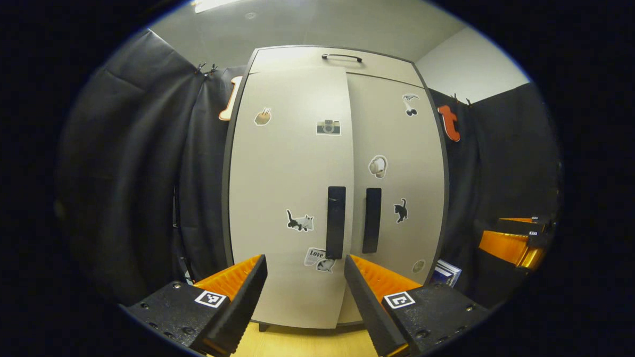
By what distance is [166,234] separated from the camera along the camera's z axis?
0.480 meters

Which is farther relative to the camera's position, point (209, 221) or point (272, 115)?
point (209, 221)

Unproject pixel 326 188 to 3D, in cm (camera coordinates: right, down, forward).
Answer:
(1.6, 2.0, 29.8)

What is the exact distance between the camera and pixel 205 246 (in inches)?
24.68

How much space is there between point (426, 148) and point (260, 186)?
0.389m

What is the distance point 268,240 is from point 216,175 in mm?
564

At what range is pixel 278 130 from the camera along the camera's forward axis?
31.5cm

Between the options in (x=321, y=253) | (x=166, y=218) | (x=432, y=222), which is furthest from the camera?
(x=166, y=218)

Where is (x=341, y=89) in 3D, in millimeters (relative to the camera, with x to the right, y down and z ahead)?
(55, -221, 326)

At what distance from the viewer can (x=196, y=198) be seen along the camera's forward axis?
63.7 cm

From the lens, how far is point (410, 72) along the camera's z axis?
1.273 ft

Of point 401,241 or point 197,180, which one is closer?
point 401,241

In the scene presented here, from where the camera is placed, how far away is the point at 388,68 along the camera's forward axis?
0.382 meters

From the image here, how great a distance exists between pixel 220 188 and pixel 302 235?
577 mm

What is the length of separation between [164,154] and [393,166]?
0.816 metres

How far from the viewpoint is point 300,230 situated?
291mm

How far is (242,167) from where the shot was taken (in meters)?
0.308

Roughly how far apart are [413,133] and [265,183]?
1.172 ft

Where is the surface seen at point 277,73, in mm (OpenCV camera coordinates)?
(-94, -298, 341)

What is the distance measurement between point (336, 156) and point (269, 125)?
0.497ft

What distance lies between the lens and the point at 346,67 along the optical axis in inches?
14.82

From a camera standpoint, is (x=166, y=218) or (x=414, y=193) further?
(x=166, y=218)

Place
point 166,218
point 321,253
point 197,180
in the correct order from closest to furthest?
1. point 321,253
2. point 166,218
3. point 197,180
